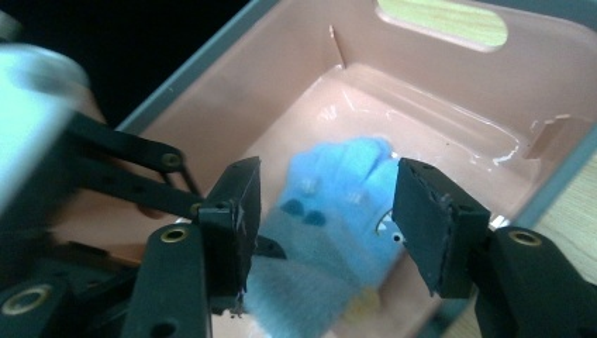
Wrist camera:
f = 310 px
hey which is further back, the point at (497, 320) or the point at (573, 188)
the point at (573, 188)
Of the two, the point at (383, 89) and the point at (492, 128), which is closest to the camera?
the point at (492, 128)
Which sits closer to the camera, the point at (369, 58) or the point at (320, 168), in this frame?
the point at (320, 168)
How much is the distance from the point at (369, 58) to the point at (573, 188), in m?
0.152 m
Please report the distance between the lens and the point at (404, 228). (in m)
0.100 m
